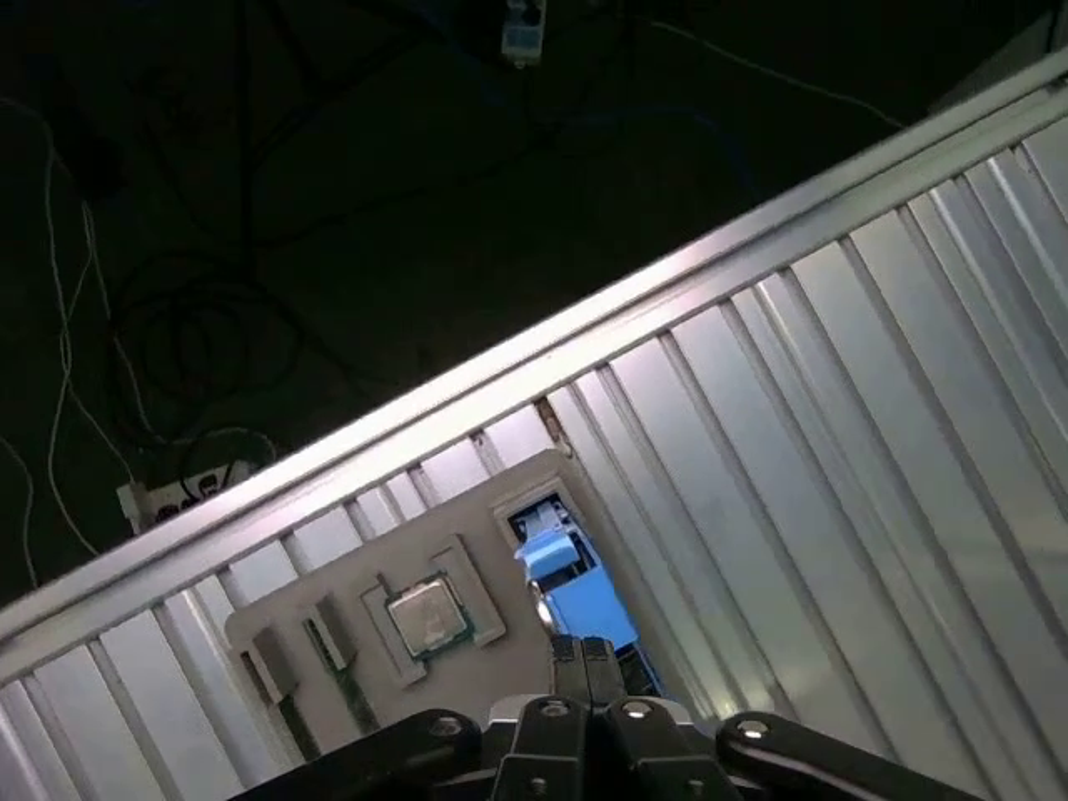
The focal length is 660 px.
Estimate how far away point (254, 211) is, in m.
1.20
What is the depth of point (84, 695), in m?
0.35
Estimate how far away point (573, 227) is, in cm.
121.9
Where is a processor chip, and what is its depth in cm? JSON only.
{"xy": [428, 616], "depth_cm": 34.4}
